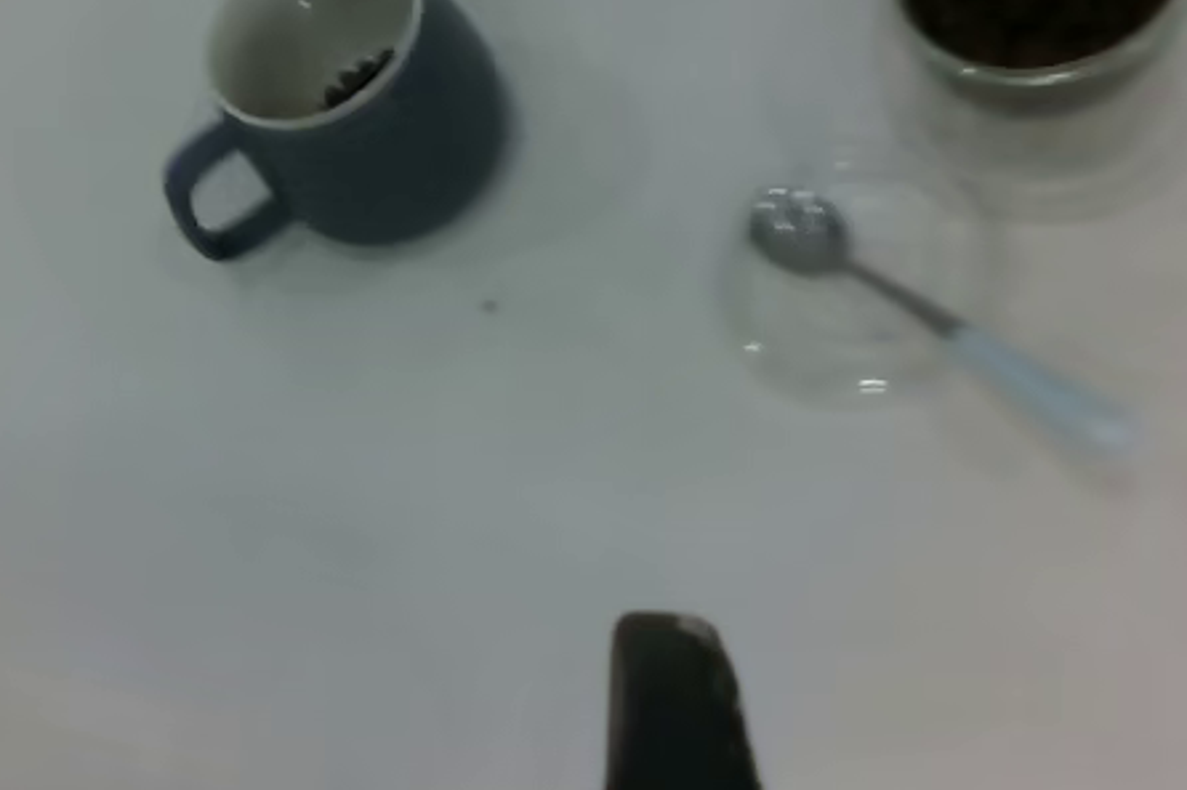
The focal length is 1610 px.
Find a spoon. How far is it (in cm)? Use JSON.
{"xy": [797, 227], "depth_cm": 52.6}
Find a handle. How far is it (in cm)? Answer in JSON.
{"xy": [1081, 416], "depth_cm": 47.4}
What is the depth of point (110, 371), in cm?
59.5
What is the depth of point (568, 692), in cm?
49.0
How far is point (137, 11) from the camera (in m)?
0.665
